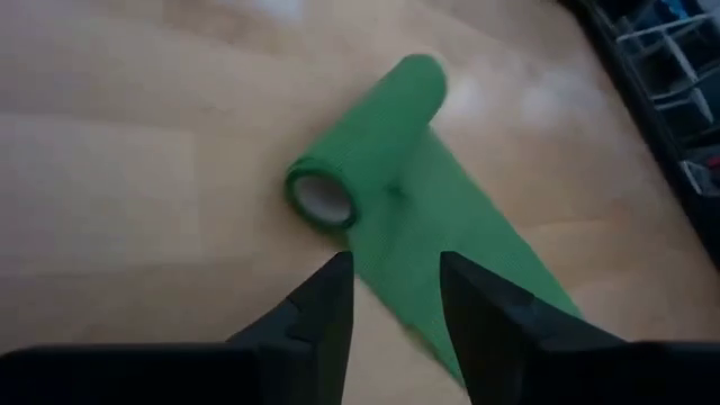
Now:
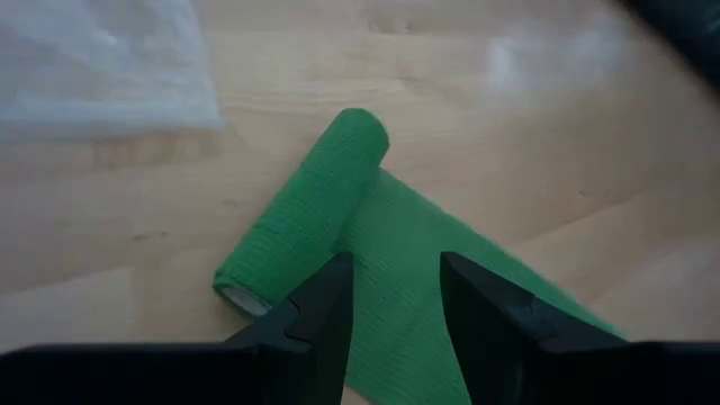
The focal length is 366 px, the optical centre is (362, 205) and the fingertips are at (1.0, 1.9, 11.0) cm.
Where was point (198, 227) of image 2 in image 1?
[262, 118]
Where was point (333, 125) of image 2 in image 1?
[401, 66]
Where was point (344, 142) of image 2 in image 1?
[411, 85]
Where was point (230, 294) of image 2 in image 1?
[301, 189]
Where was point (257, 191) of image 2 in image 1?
[319, 104]
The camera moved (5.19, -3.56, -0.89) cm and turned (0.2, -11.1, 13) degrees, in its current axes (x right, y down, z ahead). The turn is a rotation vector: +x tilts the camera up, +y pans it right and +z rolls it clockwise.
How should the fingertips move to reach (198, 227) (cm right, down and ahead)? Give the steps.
In image 1: (262, 118)
Lens distortion: small
Corrected for the turn = (262, 118) rotated by (-0.2, 11.1, -13) degrees = (319, 139)
Disparity in x = 319 - 198 = 121 px
Pixels from centre = 319 - 362 = -43 px
Depth = (focal length * move right - pixels from centre * move ahead) / disparity = (366 * 5.19 - (-43) * (-0.89)) / 121 = (1899.54 - 38.27) / 121 = 1861.27 / 121 = 15.4 cm
Right of the camera = (x - centre x) * depth / focal length = (198 - 362) * 15.4 / 366 = -6.9 cm
Down from the camera = (y - centre y) * depth / focal length = (227 - 205) * 15.4 / 366 = 0.9 cm
Offset = (right, down, depth) - fingertips = (-6.9, 0.9, 15.4) - (1.0, 1.9, 11.0) = (-7.9, -1.0, 4.4) cm
Would closing now pinch that exact spot? no
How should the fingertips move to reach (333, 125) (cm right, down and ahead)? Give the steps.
In image 1: (401, 66)
Lens distortion: small
Corrected for the turn = (401, 66) rotated by (-0.2, 11.1, -13) degrees = (441, 50)
Disparity in x = 441 - 333 = 108 px
Pixels from centre = 441 - 362 = 79 px
Depth = (focal length * move right - pixels from centre * move ahead) / disparity = (366 * 5.19 - 79 * (-0.89)) / 108 = (1899.54 - (-70.31)) / 108 = 1969.85 / 108 = 18.2 cm
Right of the camera = (x - centre x) * depth / focal length = (333 - 362) * 18.2 / 366 = -1.4 cm
Down from the camera = (y - centre y) * depth / focal length = (125 - 205) * 18.2 / 366 = -4.0 cm
Offset = (right, down, depth) - fingertips = (-1.4, -4.0, 18.2) - (1.0, 1.9, 11.0) = (-2.4, -5.9, 7.2) cm
Would closing now pinch that exact spot? no
